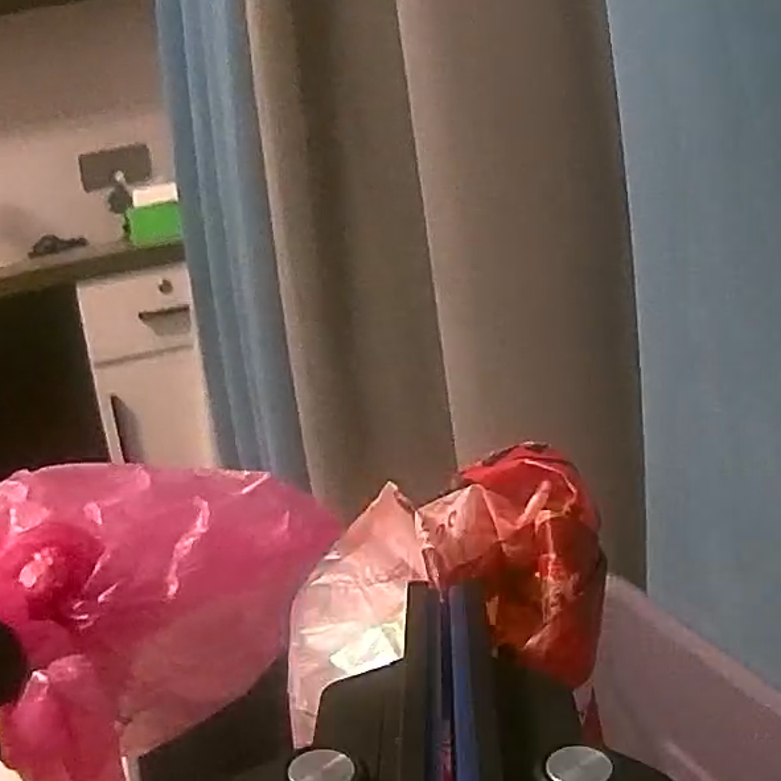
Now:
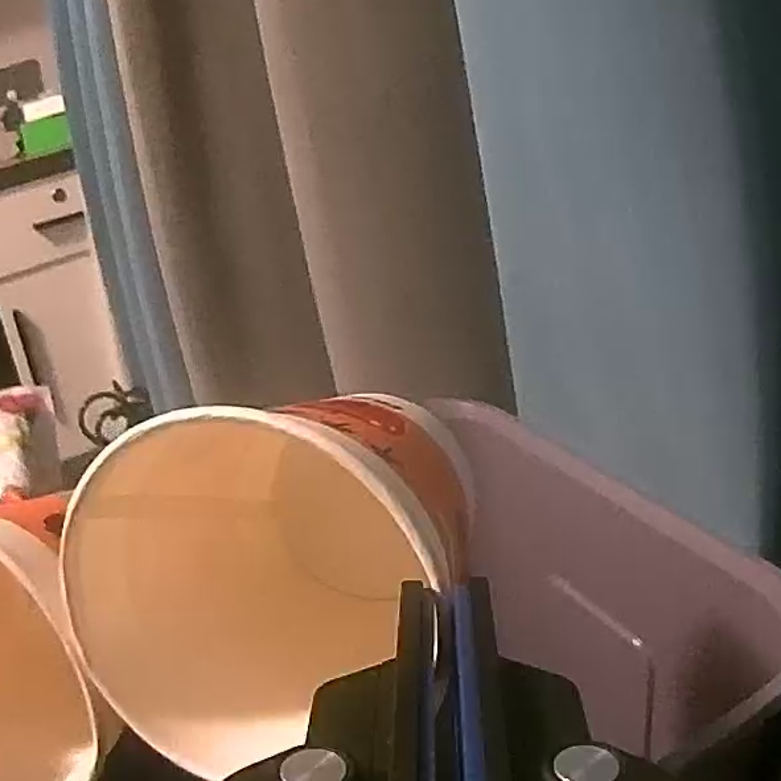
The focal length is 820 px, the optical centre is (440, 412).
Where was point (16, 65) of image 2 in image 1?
[126, 147]
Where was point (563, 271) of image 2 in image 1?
[708, 468]
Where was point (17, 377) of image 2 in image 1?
[110, 461]
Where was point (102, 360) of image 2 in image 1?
[195, 451]
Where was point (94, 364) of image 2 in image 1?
[188, 455]
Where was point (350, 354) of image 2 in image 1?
hidden
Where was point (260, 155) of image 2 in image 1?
[404, 306]
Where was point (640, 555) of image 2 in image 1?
[754, 731]
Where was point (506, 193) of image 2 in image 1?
[658, 387]
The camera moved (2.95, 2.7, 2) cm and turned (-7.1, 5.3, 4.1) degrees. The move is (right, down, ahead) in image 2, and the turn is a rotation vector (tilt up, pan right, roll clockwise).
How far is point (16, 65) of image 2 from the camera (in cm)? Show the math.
In image 1: (126, 147)
Lens distortion: too large to triangulate
Depth ≈ 161.8 cm
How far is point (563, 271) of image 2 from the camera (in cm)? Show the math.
In image 1: (708, 468)
Lens distortion: too large to triangulate
Depth ≈ 28.5 cm
